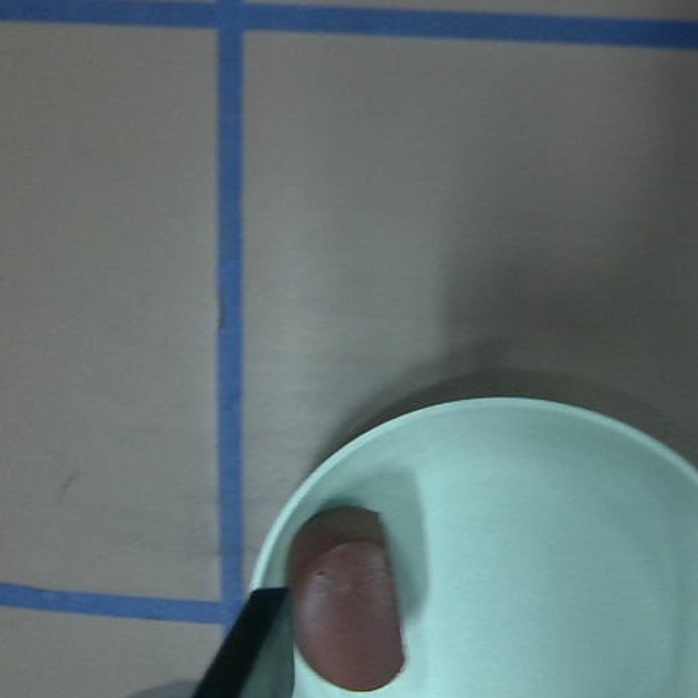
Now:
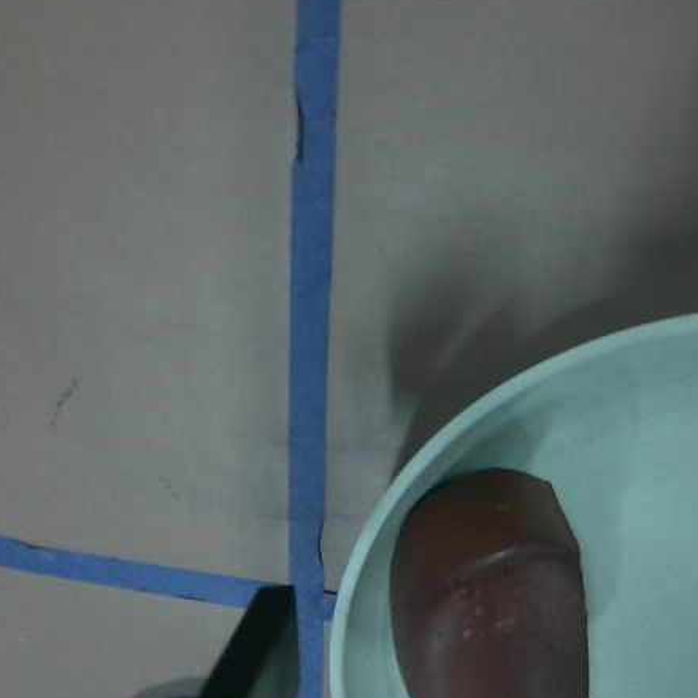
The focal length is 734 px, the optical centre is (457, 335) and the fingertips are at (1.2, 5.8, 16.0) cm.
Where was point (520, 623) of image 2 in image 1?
[352, 588]
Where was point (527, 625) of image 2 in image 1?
[356, 589]
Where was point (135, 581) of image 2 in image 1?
[112, 609]
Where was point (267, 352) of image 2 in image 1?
[203, 444]
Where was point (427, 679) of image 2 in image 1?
[301, 626]
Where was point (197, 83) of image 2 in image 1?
[157, 286]
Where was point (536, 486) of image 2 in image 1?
[368, 513]
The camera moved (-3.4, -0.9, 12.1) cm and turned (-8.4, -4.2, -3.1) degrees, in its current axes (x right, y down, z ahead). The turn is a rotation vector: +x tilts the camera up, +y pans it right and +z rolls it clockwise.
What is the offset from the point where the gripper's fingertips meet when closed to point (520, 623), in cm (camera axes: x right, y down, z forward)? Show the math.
In image 1: (352, 588)
Lens distortion: small
Without the rotation = (352, 588) rotated by (8.4, 4.2, 3.1) degrees = (399, 467)
Parallax in y = 467 − 623 = -156 px
Pixels from centre = 467 − 335 = 132 px
Depth = (focal length × move down − pixels from centre × move ahead) / parallax = (734 × (-0.9) − 132 × 12.1) / (-156) = (-660.6 − 1597.2) / (-156) = -2257.8 / (-156) = 14.5 cm
Right of the camera = (x − centre x) × depth / focal length = (520 − 457) × 14.5 / 734 = 1.2 cm
Down from the camera = (y − centre y) × depth / focal length = (623 − 335) × 14.5 / 734 = 5.7 cm
Offset = (right, down, depth) − fingertips = (1.2, 5.7, 14.5) − (1.2, 5.8, 16.0) = (0.0, -0.1, -1.5) cm
Would the fingertips close on that exact spot? yes
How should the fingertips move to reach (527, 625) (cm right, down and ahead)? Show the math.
In image 1: (356, 589)
Lens distortion: small
Without the rotation = (356, 589) rotated by (8.4, 4.2, 3.1) degrees = (403, 468)
Parallax in y = 468 − 625 = -157 px
Pixels from centre = 468 − 335 = 133 px
Depth = (focal length × move down − pixels from centre × move ahead) / parallax = (734 × (-0.9) − 133 × 12.1) / (-157) = (-660.6 − 1609.3) / (-157) = -2269.9 / (-157) = 14.5 cm
Right of the camera = (x − centre x) × depth / focal length = (527 − 457) × 14.5 / 734 = 1.4 cm
Down from the camera = (y − centre y) × depth / focal length = (625 − 335) × 14.5 / 734 = 5.7 cm
Offset = (right, down, depth) − fingertips = (1.4, 5.7, 14.5) − (1.2, 5.8, 16.0) = (0.2, -0.1, -1.5) cm
Would the fingertips close on that exact spot? yes
